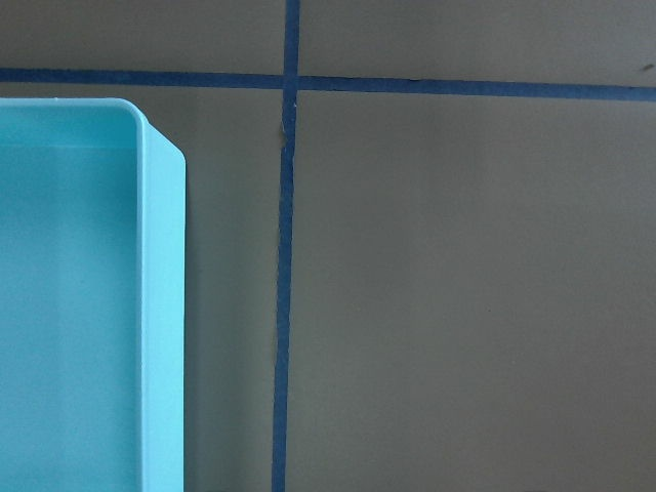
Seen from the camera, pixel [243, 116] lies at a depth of 0.352 meters.
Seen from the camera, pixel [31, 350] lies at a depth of 0.355 meters.
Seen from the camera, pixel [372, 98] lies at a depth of 0.352 meters.
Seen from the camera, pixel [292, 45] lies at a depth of 0.350 meters.
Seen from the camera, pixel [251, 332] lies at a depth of 0.359 meters.
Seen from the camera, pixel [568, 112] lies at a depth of 0.354 meters.
